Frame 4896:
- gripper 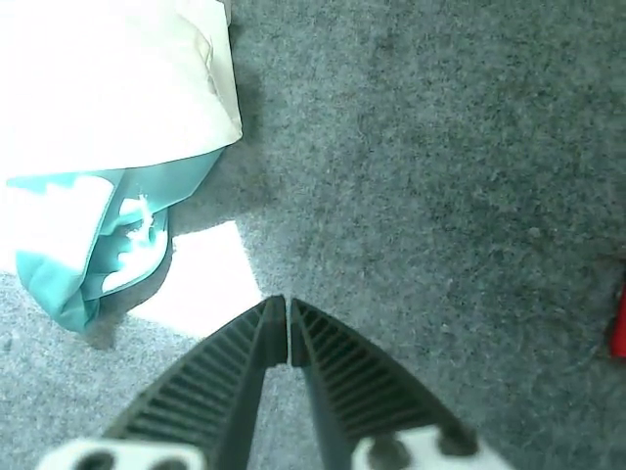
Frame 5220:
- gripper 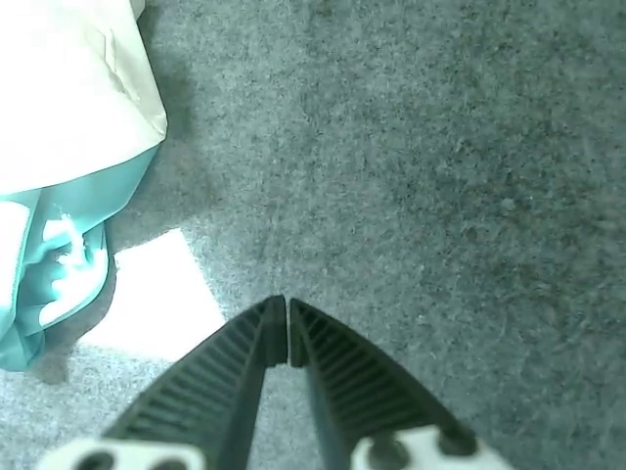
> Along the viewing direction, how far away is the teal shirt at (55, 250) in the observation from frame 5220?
24.1 cm
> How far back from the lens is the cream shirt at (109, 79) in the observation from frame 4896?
21.6 cm
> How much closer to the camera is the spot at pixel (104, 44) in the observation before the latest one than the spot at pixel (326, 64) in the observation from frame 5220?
4.2 cm
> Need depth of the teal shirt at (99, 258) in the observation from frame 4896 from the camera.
26.8 cm
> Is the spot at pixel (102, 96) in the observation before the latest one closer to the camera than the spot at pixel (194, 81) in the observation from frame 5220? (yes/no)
yes
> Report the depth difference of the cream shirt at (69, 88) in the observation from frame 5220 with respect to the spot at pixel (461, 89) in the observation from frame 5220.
-6.2 cm
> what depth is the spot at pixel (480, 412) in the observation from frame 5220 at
25.2 cm
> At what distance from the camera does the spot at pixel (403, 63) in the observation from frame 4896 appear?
28.4 cm
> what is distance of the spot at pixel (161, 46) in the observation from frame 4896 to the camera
20.8 cm
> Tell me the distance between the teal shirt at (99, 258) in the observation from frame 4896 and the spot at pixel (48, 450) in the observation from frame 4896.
13.7 cm
